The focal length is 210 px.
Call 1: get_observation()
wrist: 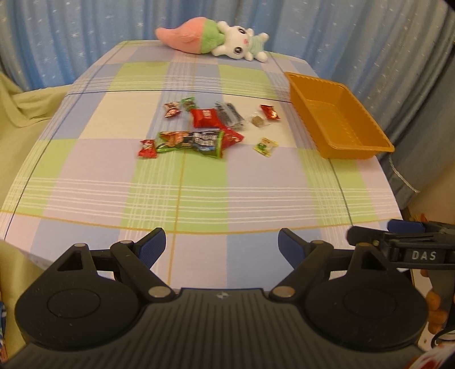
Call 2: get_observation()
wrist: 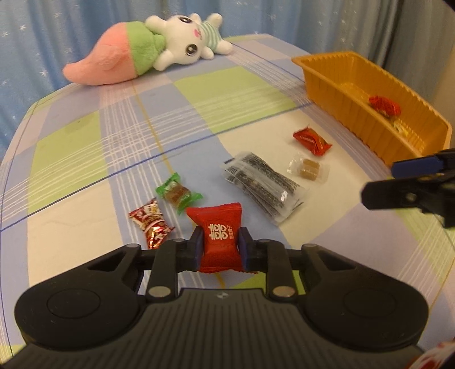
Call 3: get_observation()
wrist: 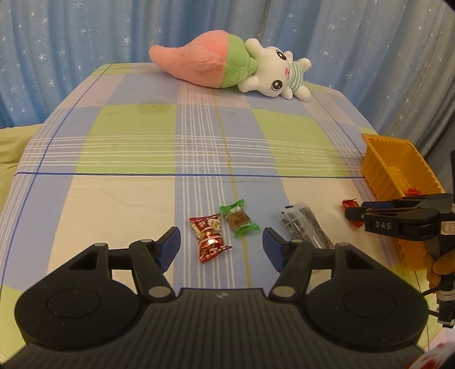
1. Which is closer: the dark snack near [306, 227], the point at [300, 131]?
the dark snack near [306, 227]
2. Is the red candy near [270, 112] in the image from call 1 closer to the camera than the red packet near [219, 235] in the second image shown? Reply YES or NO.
NO
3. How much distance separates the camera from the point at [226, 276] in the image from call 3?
20.3 centimetres
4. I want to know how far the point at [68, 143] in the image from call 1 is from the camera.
34.1 centimetres
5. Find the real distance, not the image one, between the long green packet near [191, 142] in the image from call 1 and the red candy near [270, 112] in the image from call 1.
20.9 centimetres
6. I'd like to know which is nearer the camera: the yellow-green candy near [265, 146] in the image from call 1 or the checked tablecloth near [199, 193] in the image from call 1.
the checked tablecloth
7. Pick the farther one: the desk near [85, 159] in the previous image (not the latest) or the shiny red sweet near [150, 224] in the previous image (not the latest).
the desk
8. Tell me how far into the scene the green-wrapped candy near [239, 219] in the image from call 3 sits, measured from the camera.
23.5 centimetres
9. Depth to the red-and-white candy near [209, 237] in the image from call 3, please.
21.5 centimetres
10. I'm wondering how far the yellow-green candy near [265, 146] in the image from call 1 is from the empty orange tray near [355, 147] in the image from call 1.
18.0 centimetres
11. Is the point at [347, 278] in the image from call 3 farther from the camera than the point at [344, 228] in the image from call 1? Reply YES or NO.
NO
